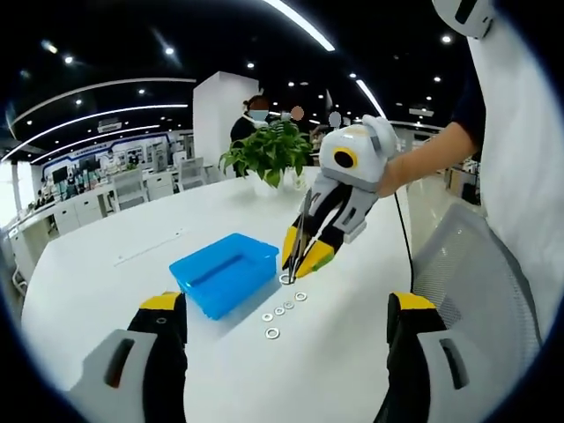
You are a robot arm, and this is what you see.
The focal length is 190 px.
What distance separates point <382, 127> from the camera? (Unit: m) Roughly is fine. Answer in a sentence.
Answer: The z-distance from the camera to point <382, 127> is 0.17 m.
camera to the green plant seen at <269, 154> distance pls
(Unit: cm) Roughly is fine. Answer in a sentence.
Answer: The camera sees the green plant seen at <269, 154> at a depth of 66 cm.
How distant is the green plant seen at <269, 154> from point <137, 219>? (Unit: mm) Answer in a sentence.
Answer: The distance from point <137, 219> to the green plant seen at <269, 154> is 618 mm.
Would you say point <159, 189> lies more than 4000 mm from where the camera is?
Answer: no
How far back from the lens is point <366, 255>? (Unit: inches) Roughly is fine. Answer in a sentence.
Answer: Point <366, 255> is at a depth of 15 in.
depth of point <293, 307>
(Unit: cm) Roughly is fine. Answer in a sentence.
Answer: In camera coordinates, point <293, 307> has a depth of 25 cm.
